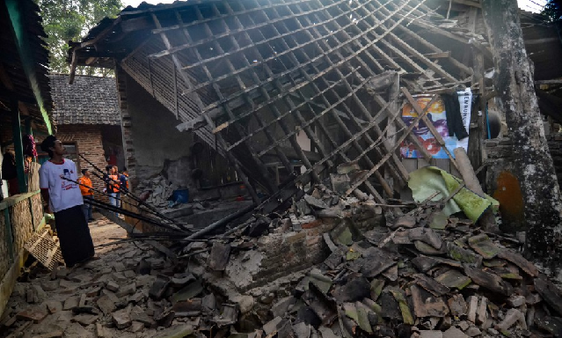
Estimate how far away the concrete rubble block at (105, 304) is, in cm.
404.3
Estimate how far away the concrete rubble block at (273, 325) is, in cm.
357.4
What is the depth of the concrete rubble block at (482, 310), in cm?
347.9
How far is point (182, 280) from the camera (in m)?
4.38
